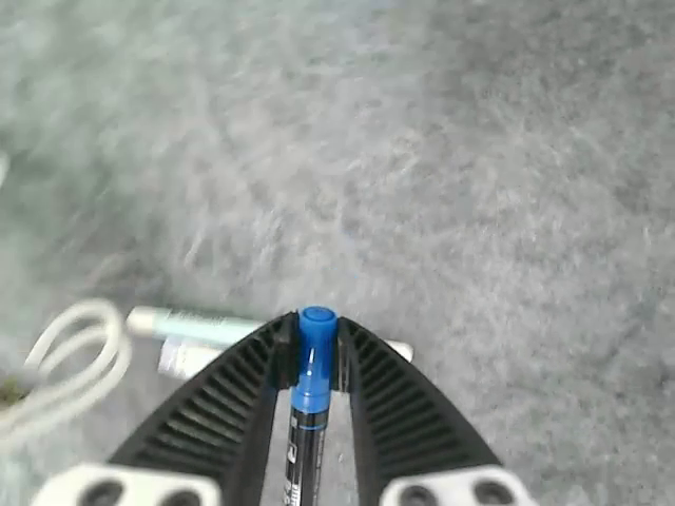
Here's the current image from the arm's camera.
ok so the spot at x=40, y=36 and the blue pen at x=312, y=359, which one is further away from the camera in this shot
The spot at x=40, y=36.
between the spot at x=100, y=341 and the spot at x=154, y=57 which is further from camera
The spot at x=100, y=341.
Of the spot at x=612, y=69 and the spot at x=462, y=375, which has the smaller depth?
The spot at x=612, y=69.
